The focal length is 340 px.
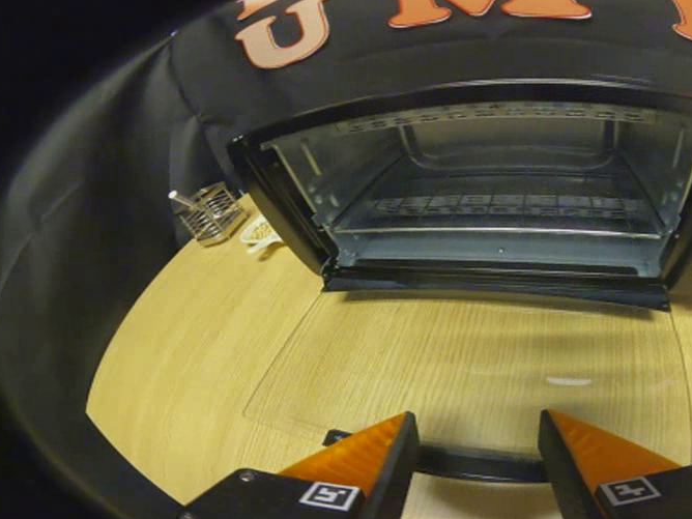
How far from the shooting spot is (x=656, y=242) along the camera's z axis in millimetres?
162

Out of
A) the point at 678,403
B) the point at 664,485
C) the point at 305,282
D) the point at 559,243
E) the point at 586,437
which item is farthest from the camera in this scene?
the point at 305,282

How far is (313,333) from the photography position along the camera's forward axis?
1.061ft

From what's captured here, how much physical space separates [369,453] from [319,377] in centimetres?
18.0

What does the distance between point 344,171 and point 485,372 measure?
0.24 metres

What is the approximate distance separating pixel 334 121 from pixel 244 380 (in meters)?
0.28

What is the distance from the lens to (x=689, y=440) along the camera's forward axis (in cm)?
9.6

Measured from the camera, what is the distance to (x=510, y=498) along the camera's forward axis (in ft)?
0.44

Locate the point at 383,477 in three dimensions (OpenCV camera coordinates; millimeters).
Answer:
(5, 77, 87)

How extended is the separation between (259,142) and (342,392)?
22.9cm

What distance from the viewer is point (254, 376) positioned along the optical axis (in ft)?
1.05

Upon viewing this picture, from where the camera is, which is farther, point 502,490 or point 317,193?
point 317,193

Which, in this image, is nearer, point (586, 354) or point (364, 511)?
point (364, 511)

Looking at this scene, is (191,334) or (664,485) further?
(191,334)

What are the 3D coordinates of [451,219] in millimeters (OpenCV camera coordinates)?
(97, -45, 310)

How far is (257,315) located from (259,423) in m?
0.15

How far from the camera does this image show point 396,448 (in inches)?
4.23

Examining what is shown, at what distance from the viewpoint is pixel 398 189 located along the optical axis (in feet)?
1.23

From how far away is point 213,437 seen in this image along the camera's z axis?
283 mm

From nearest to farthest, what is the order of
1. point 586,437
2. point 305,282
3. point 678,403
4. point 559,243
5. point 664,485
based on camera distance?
point 664,485
point 586,437
point 678,403
point 559,243
point 305,282

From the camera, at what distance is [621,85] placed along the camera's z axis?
0.10m

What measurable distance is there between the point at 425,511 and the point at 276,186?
0.29 meters

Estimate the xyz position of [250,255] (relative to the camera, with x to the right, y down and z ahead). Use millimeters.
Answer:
(-153, -11, 523)
